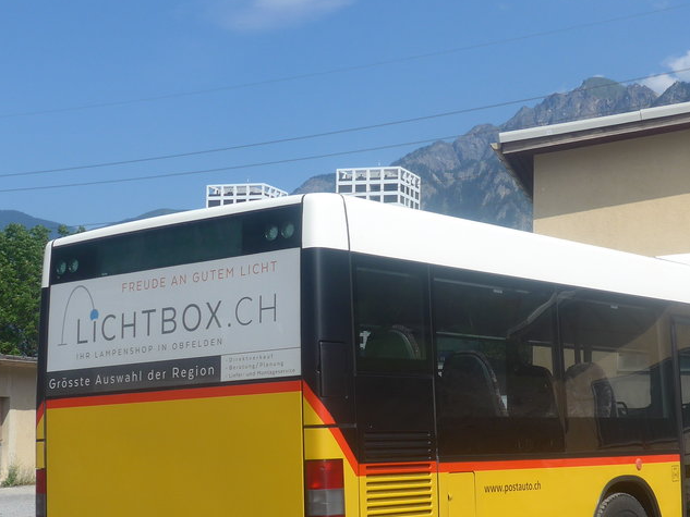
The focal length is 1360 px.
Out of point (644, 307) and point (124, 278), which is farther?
point (644, 307)

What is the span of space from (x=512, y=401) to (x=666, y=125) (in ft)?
51.0

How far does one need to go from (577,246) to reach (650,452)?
1864 mm

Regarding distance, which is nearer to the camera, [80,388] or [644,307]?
[80,388]

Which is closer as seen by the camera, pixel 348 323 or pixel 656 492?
pixel 348 323

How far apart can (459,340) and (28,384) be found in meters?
32.6

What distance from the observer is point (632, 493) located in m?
10.3

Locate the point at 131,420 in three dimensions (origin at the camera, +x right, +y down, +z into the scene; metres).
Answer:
(-1.35, 1.03, 8.65)

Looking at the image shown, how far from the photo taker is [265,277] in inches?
314

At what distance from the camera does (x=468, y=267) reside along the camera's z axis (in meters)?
8.70

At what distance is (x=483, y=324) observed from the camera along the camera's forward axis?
8.74 metres

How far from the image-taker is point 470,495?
839cm

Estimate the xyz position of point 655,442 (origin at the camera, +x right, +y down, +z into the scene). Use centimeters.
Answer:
(244, 145, 1053)

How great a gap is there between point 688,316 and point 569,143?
1337 centimetres

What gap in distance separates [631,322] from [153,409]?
3904 millimetres

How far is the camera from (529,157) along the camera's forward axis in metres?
25.3

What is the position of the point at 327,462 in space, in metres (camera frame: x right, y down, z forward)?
(-0.10, 1.14, 7.57)

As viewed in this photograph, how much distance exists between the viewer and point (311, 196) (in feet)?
25.7

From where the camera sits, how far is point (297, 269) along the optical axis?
7.80m

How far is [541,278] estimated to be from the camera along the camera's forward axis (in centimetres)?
939

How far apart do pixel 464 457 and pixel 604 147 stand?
1664cm
